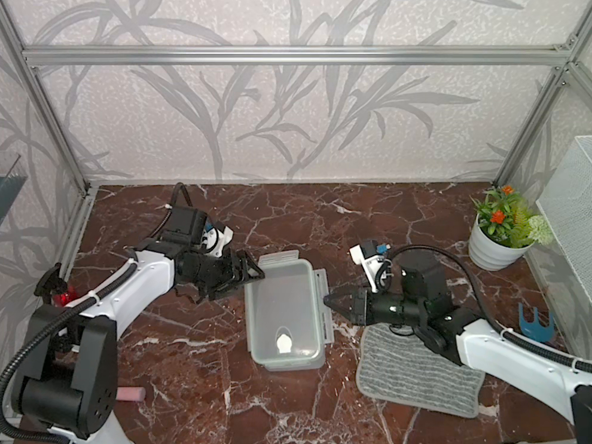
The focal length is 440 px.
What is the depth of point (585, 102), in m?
0.91
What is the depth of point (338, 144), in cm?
118.0
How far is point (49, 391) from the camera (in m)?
0.47
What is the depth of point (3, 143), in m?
0.93
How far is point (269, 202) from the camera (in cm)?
119.3
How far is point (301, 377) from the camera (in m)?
0.89
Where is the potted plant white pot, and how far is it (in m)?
(485, 253), 0.990 m
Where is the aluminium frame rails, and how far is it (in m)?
(565, 55), 0.952 m
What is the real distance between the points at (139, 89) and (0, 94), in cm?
28.5
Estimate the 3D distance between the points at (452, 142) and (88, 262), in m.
0.99
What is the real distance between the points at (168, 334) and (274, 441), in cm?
30.9
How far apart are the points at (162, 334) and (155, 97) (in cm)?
56.0
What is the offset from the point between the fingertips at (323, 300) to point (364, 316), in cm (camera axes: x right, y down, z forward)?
5.7, 0.9, -9.3
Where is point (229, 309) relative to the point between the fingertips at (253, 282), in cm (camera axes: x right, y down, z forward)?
-5.8, 7.3, 9.2
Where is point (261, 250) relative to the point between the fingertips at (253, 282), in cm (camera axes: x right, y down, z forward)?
0.9, -5.2, 19.9
